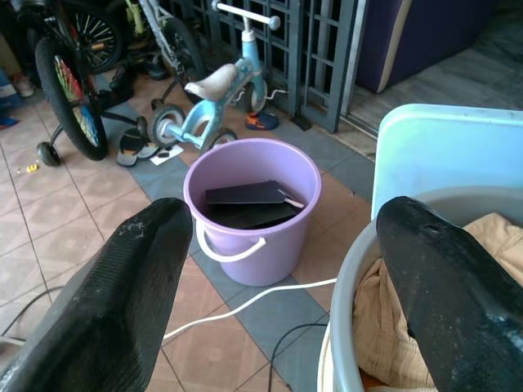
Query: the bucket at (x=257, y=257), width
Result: 29.5 centimetres
